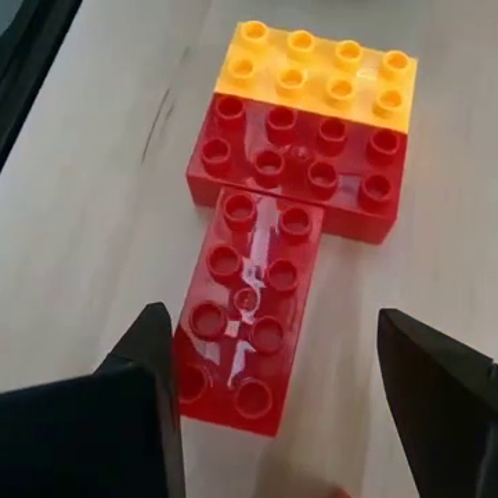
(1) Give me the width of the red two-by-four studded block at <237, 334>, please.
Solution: around 3 centimeters
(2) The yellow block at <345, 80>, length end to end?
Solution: around 6 centimeters
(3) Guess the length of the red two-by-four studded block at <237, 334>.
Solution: around 6 centimeters
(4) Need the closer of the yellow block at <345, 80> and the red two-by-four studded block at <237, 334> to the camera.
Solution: the red two-by-four studded block
